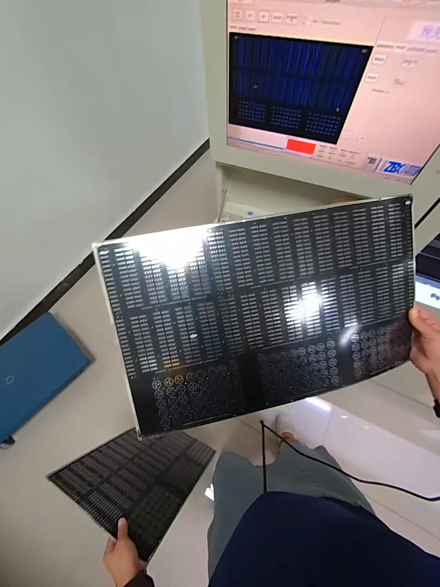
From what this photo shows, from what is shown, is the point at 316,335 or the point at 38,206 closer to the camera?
the point at 316,335

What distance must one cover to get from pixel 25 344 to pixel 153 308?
4.454 feet

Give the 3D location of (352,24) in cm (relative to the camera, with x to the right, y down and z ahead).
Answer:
(19.5, -39.6, 34.9)

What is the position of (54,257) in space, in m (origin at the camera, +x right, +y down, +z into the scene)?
(-1.078, -0.238, 1.544)

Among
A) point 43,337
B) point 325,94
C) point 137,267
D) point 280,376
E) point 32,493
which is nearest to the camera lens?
point 137,267

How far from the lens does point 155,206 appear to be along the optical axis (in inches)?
72.54

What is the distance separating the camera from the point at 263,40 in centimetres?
40.4

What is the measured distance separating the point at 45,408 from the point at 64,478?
849 mm

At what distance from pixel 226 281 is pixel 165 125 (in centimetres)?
216.4

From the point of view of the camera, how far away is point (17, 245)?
1323mm

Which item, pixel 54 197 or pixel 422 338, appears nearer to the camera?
pixel 422 338

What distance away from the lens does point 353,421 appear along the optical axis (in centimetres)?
124.2

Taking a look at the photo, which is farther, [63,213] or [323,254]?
[63,213]

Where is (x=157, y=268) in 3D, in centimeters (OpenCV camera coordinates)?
(-9.3, -3.7, 35.0)

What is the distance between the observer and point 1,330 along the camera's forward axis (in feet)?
4.234

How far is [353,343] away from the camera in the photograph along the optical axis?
408 millimetres

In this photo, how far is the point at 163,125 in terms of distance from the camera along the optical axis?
1.972 m

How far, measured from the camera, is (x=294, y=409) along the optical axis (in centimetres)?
155.9

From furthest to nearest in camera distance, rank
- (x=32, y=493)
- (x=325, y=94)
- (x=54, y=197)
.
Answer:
(x=54, y=197), (x=32, y=493), (x=325, y=94)

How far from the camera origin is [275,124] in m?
0.496

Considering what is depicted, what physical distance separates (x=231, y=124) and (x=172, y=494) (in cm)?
92.4

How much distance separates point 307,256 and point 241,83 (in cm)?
37.5

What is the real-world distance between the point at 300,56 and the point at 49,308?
5.386ft
